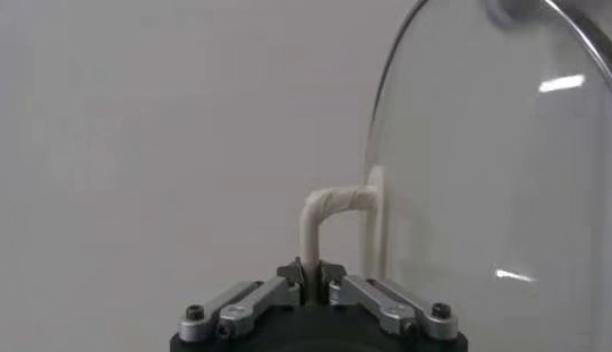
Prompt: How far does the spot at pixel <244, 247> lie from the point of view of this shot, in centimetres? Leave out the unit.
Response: 51.8

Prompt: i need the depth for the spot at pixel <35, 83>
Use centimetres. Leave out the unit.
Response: 56.1

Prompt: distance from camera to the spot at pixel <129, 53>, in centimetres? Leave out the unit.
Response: 54.7

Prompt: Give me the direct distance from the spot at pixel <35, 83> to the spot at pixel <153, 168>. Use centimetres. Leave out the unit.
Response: 24.0

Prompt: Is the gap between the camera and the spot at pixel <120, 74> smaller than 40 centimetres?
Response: Nope.

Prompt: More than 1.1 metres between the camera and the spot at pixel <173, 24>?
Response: Nope.

